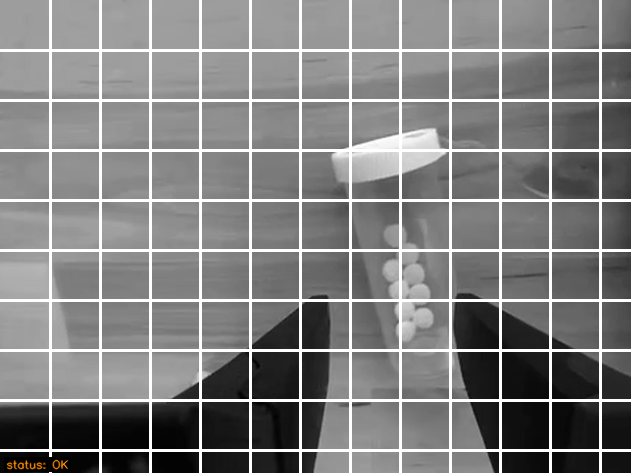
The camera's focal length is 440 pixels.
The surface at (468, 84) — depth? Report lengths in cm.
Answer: 11.8
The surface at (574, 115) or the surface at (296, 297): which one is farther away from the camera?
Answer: surface at (296, 297)
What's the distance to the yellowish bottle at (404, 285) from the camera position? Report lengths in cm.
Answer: 12.1
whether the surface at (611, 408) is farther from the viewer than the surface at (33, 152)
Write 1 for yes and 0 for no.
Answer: 0
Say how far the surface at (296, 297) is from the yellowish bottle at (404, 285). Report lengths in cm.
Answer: 3.7
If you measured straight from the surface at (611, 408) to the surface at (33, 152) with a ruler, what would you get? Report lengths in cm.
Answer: 15.8
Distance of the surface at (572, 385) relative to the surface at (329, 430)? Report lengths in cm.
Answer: 10.9
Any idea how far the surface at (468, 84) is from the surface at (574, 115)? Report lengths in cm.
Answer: 3.1
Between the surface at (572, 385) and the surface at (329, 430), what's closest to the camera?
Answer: surface at (572, 385)
